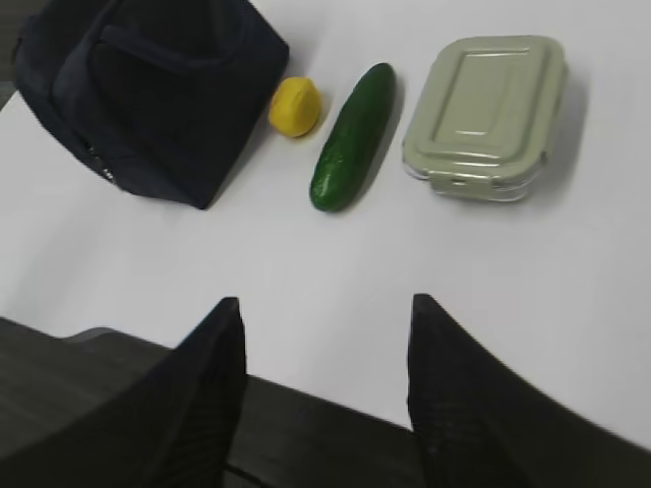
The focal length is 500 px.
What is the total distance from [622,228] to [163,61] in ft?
1.186

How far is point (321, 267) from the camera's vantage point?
0.422m

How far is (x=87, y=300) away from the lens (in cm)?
50.8

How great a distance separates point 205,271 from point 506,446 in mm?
428

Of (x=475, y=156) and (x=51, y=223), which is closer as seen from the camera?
(x=475, y=156)

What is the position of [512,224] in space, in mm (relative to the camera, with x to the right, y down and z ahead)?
(138, -1, 376)

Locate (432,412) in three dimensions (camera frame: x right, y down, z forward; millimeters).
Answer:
(20, 36, 96)

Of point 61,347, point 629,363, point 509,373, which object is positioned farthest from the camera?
point 61,347

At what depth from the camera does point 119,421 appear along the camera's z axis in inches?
2.76

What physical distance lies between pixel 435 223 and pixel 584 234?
105 mm

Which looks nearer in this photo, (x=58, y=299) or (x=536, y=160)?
(x=536, y=160)

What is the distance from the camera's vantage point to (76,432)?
68 mm

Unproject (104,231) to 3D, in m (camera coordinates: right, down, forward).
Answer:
(-0.245, 0.007, 0.550)

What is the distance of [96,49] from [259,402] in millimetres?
297

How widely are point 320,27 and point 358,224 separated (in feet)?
0.927

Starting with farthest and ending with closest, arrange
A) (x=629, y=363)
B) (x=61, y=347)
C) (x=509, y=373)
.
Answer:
1. (x=61, y=347)
2. (x=629, y=363)
3. (x=509, y=373)

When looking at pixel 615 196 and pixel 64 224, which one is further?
pixel 64 224

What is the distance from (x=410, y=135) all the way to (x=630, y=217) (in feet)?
0.532

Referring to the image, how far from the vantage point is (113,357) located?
0.445 m

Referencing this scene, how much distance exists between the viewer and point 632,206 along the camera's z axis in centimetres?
34.9

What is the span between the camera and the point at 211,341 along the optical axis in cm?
9.4

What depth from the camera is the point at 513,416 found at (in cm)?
7.1

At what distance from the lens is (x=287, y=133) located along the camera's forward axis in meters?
0.495
